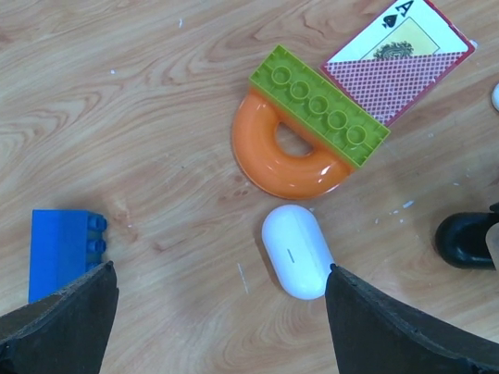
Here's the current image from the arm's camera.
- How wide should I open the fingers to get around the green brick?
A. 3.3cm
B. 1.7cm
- A
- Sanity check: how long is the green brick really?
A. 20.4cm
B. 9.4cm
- B
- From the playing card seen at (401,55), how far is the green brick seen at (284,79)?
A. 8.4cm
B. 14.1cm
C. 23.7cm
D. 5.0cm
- A
